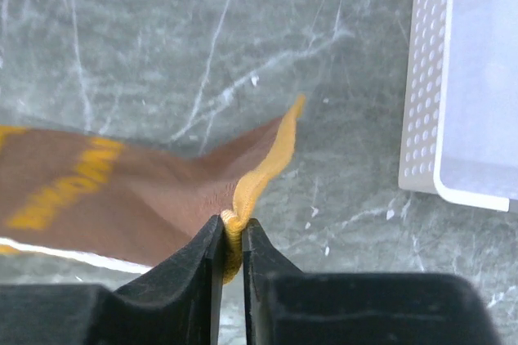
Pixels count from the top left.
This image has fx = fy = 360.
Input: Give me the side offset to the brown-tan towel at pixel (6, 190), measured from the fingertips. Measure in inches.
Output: 8.0 inches left
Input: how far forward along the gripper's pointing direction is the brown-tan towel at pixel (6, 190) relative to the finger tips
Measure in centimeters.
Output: 10.6 centimeters
